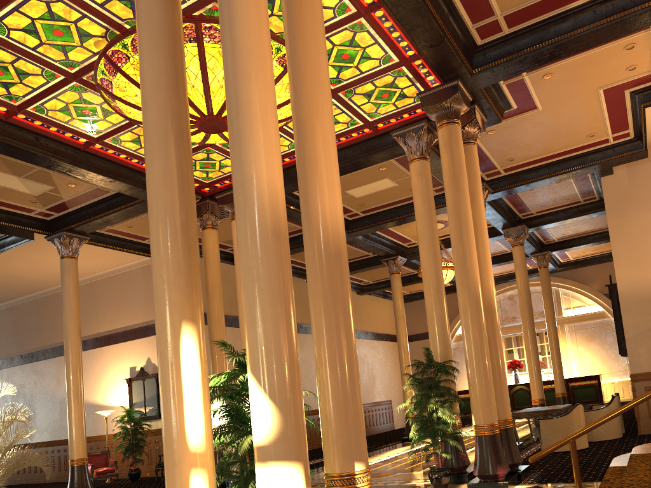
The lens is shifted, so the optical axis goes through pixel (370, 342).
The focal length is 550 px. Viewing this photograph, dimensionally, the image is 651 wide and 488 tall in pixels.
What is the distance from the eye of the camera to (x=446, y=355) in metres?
8.93

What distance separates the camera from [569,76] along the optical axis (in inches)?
348

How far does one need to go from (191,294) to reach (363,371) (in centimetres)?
1895

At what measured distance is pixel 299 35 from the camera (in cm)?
457

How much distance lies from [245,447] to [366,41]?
5.79m

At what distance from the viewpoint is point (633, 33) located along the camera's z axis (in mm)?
7924

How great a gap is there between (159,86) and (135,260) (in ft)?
43.6

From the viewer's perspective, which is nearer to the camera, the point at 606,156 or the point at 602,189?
the point at 606,156

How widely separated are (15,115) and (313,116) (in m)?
6.06

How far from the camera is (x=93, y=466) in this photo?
14348 millimetres

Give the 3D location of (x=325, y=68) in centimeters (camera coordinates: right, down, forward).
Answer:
(-40, -229, 462)

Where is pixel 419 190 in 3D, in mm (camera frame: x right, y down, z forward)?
(803, -2530, 9228)

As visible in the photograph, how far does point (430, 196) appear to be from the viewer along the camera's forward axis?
923 cm

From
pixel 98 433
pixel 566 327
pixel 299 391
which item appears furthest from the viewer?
pixel 566 327

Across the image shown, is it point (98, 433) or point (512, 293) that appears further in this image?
point (512, 293)

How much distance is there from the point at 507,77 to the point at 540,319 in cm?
1709

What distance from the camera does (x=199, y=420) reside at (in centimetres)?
395

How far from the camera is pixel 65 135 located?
882 centimetres

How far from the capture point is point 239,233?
12.1 feet

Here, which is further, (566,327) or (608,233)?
(566,327)

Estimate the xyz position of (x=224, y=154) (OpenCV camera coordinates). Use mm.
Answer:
(-2644, -3391, 9946)

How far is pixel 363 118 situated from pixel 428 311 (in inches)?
137

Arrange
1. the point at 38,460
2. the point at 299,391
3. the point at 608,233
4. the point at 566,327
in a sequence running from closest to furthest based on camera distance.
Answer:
the point at 299,391 < the point at 38,460 < the point at 608,233 < the point at 566,327
